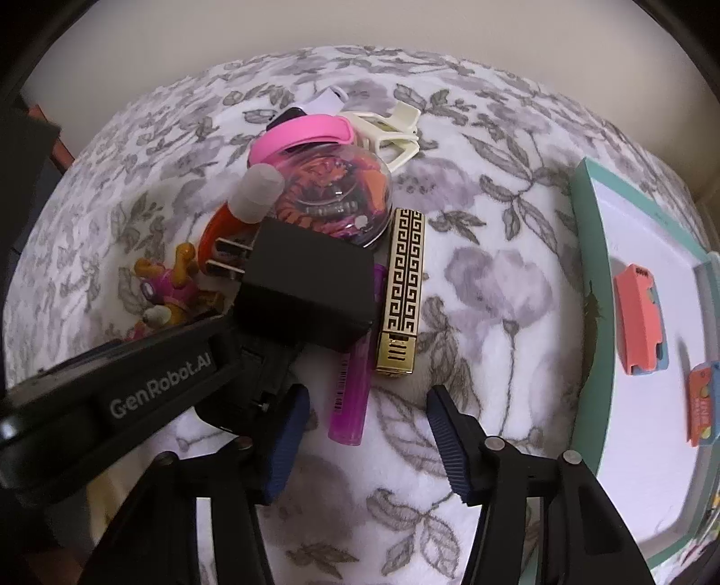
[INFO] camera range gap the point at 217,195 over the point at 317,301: 71 mm.
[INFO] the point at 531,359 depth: 122 mm.
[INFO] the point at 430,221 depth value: 148 mm.
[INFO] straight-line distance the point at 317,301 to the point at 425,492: 97 mm.
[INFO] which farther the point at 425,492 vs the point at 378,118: The point at 378,118.
